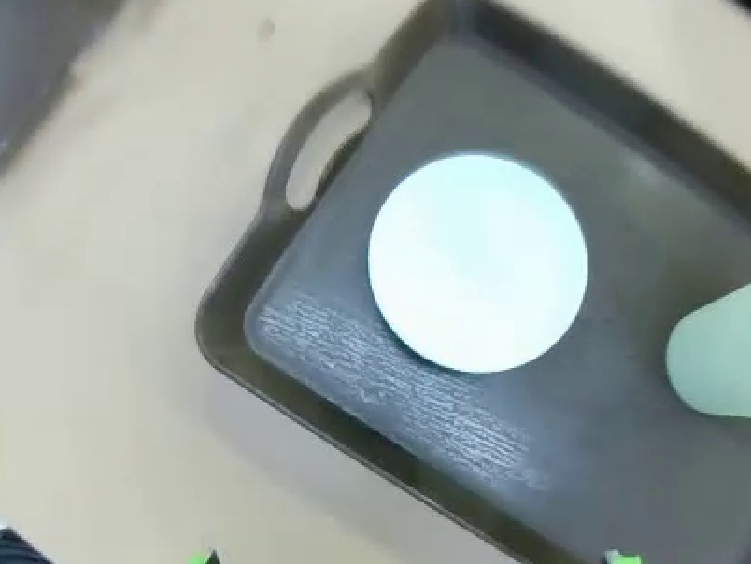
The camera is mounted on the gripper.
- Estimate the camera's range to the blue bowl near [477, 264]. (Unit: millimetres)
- 338 millimetres
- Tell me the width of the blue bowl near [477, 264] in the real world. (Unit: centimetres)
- 11.3 centimetres
